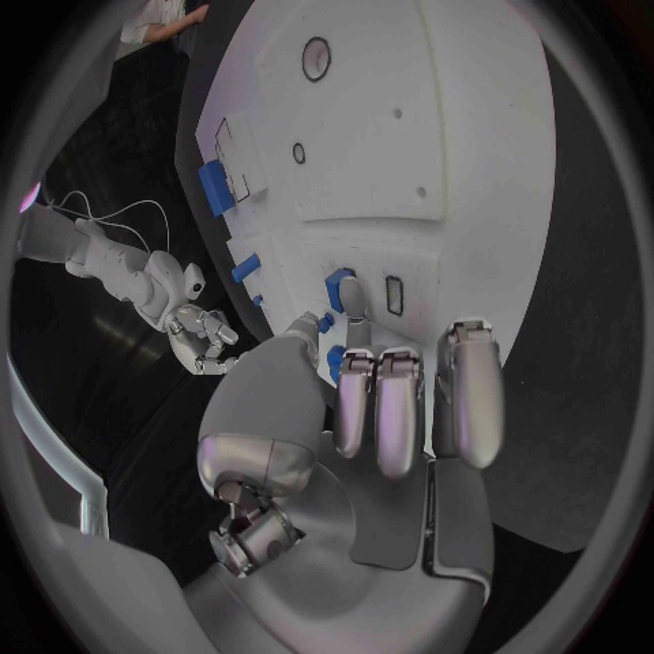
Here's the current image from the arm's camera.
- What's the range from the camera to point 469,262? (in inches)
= 3.0
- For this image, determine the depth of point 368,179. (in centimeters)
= 8.3
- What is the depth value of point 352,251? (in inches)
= 4.7
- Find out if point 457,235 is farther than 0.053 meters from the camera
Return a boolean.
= true
